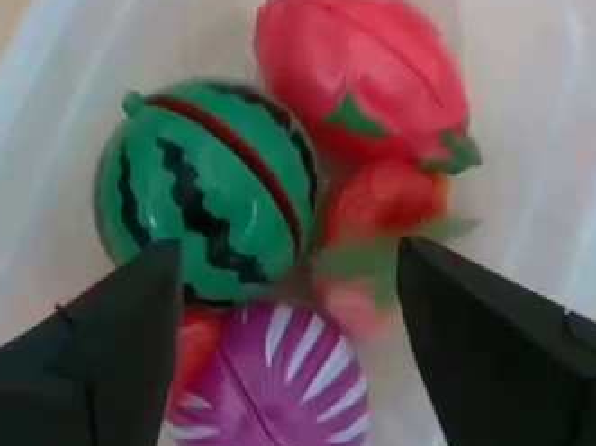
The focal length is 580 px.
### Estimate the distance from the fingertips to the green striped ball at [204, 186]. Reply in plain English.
3.4 centimeters from the fingertips.

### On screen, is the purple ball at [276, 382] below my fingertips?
Yes.

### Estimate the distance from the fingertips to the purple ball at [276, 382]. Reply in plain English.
5.2 centimeters from the fingertips.

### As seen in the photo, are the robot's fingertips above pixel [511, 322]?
Yes.

